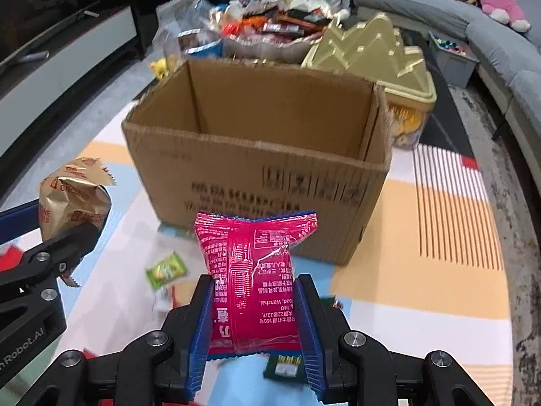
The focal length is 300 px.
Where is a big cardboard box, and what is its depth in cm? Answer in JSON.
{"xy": [299, 140], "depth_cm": 36.9}
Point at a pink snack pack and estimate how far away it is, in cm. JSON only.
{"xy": [246, 254], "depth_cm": 11.4}
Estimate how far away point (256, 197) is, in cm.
25.6
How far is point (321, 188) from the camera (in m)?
0.223
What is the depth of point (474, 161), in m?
0.403
